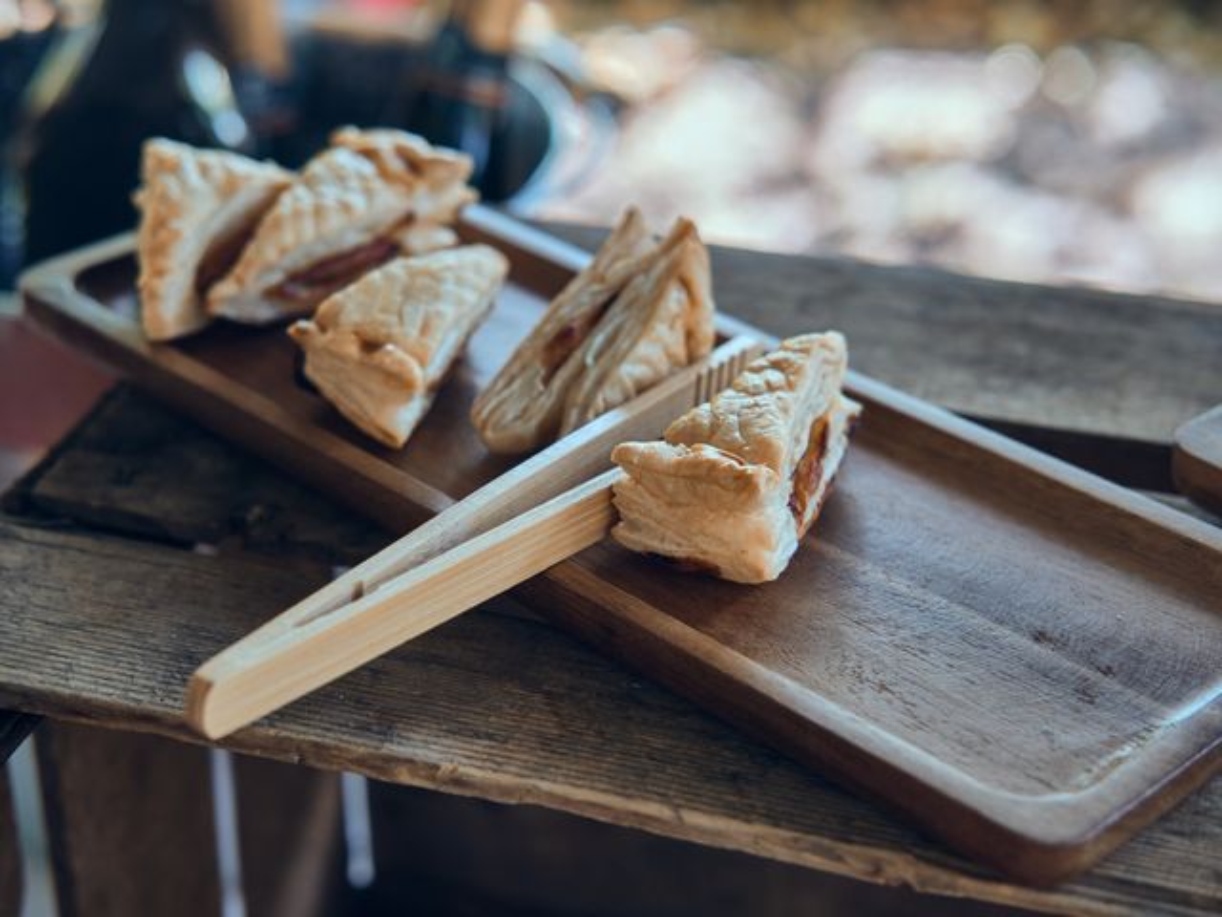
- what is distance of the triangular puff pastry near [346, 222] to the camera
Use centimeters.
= 72.3
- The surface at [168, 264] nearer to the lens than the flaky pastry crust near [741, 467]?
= No.
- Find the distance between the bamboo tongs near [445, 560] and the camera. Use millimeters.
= 565
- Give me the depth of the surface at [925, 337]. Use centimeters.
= 80.0
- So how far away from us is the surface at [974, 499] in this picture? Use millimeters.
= 656
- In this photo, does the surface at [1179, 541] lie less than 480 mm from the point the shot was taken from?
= No.
